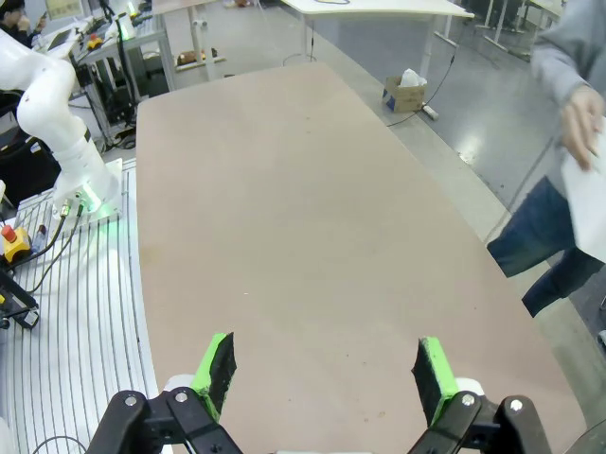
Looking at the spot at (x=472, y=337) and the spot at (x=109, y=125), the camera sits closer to the spot at (x=472, y=337).
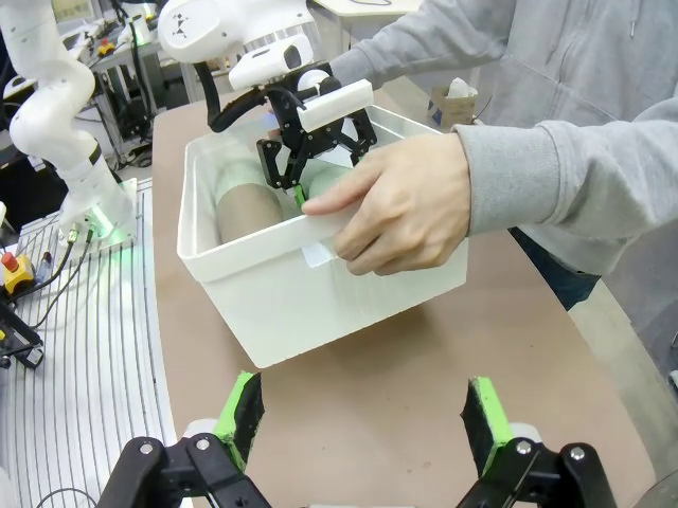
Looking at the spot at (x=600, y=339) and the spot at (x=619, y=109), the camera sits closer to the spot at (x=619, y=109).
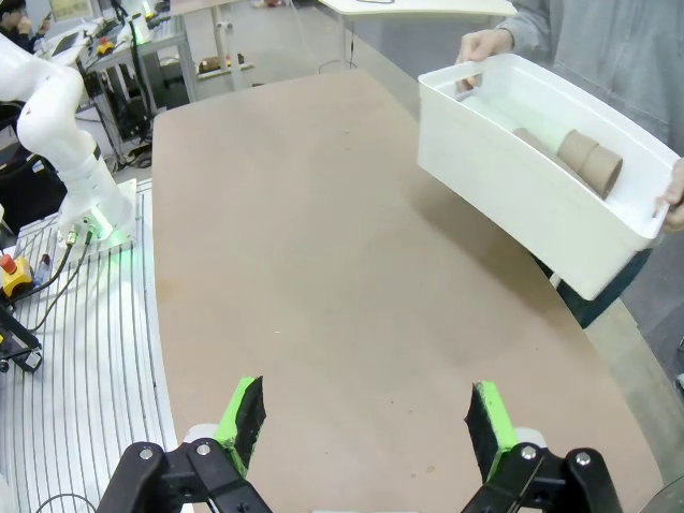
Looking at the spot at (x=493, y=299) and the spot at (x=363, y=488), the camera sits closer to the spot at (x=363, y=488).
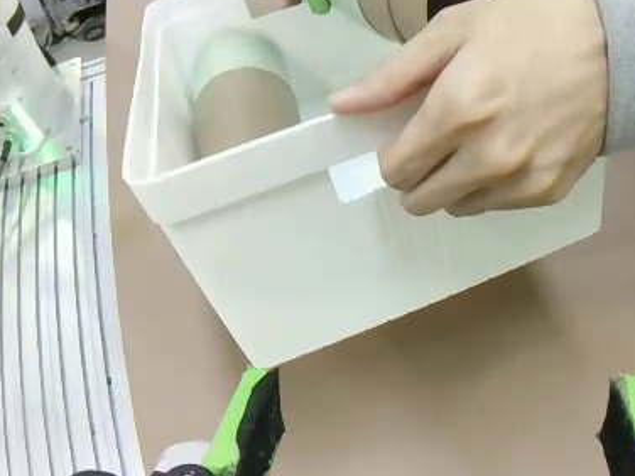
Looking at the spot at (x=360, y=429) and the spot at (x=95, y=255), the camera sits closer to the spot at (x=360, y=429).
